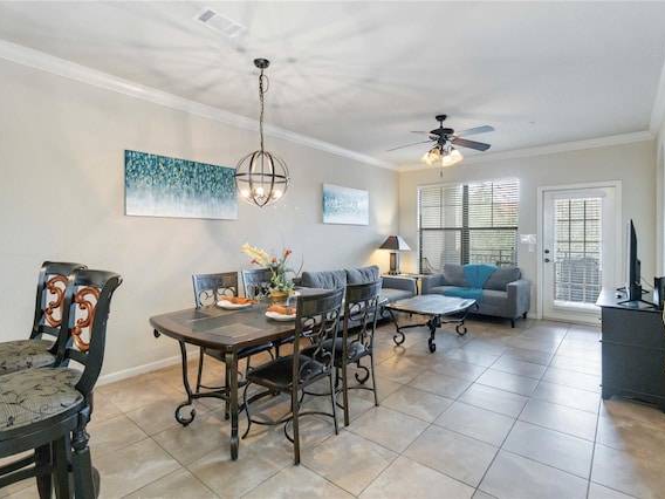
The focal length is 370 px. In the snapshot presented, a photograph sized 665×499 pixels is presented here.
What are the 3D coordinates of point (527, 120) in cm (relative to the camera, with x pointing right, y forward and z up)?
(231, 442, 153)

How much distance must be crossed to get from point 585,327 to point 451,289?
187 cm

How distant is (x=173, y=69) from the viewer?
10.2ft

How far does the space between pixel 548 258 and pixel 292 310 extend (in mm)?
4815

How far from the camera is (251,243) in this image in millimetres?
4472

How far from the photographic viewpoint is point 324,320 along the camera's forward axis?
7.60 ft

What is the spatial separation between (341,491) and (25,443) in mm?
1408

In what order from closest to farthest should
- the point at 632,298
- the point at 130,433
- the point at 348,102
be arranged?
the point at 130,433, the point at 632,298, the point at 348,102

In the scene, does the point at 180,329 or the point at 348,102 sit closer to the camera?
the point at 180,329

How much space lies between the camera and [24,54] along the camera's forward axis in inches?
110

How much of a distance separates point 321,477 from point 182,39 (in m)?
2.97

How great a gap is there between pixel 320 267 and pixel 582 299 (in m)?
3.90

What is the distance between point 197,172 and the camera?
3906 mm

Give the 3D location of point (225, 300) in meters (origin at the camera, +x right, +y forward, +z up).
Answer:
(-0.86, 2.98, -0.41)

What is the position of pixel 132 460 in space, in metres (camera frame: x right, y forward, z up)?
(-1.17, 2.19, -1.24)

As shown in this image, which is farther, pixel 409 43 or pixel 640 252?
pixel 640 252

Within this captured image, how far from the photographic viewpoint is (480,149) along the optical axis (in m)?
4.09

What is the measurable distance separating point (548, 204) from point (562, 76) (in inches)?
115

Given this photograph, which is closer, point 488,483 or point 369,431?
point 488,483

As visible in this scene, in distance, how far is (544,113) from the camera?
417cm

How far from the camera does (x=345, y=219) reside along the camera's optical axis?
588cm

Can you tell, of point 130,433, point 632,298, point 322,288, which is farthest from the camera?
point 322,288

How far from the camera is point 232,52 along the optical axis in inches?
111
